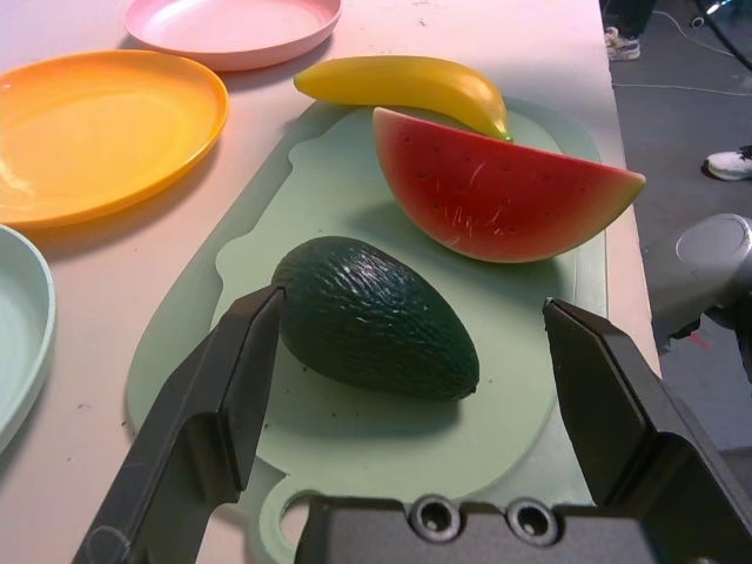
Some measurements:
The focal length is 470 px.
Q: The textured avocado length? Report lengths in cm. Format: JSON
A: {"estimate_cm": 8.6}
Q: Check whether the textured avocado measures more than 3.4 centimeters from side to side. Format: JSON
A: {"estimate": true}
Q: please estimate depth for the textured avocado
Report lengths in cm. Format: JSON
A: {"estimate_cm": 16.0}
